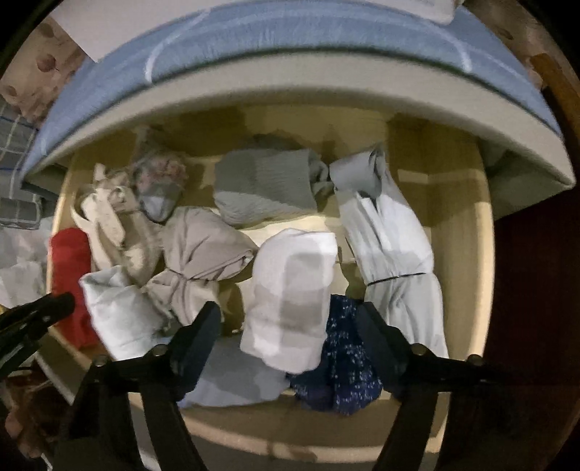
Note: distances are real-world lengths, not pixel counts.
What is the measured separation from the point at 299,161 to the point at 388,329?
0.227m

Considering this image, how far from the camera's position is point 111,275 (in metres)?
0.220

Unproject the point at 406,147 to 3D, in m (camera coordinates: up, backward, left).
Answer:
(0.155, -0.295, -0.185)

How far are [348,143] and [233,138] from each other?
0.600 ft

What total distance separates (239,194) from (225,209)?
0.027 meters

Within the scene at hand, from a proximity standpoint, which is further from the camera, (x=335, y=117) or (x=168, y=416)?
(x=335, y=117)

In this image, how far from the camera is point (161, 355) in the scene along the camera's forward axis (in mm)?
67

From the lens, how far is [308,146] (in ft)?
1.030

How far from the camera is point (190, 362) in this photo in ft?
0.234

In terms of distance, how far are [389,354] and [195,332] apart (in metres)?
0.077

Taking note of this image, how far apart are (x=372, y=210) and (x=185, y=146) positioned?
1.072 ft

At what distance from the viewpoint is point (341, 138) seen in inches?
12.11

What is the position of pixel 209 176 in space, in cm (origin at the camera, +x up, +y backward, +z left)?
(11.1, -33.1, 12.7)

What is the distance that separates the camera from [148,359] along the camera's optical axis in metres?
0.064

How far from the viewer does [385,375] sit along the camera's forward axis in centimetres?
7.1

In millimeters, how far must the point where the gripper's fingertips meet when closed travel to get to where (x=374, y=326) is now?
54

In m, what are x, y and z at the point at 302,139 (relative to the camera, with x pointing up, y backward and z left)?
(0.162, -0.315, -0.021)

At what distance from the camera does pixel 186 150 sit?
1.117 ft

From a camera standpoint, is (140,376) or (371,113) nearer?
(140,376)

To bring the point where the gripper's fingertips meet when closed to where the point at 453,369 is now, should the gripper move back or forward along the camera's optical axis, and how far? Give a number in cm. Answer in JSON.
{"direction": "back", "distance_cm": 7.3}

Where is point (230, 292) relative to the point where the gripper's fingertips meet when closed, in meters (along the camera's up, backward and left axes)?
(-0.030, -0.180, 0.085)

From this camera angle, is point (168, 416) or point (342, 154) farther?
point (342, 154)

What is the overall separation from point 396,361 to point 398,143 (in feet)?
1.098

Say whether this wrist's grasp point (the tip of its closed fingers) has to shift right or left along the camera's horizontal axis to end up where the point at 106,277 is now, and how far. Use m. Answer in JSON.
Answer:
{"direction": "left", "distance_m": 0.234}

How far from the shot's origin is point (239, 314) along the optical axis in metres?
0.308
